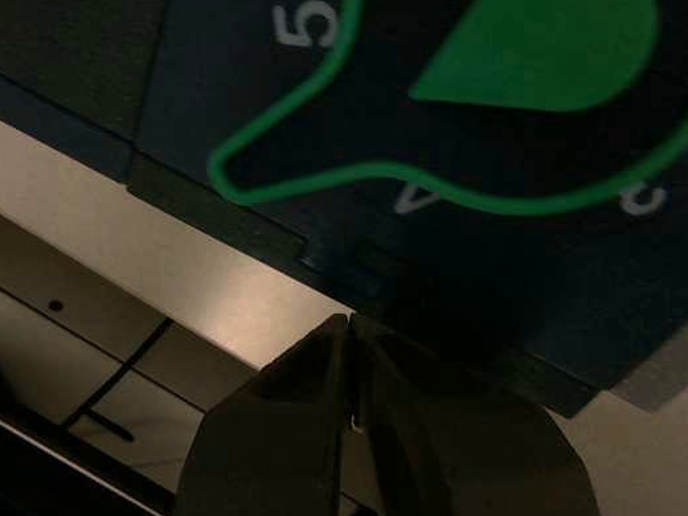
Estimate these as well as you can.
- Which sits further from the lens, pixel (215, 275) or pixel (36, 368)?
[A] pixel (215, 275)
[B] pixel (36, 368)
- B
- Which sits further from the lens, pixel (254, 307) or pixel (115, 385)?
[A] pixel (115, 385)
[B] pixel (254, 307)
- A
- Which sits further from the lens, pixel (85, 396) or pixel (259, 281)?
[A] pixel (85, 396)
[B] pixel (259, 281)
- A
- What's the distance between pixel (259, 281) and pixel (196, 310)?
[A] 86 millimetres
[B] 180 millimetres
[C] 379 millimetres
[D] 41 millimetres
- D
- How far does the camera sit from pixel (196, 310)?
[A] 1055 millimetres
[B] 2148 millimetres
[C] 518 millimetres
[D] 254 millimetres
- D
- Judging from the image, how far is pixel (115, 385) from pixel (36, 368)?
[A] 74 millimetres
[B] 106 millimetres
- A
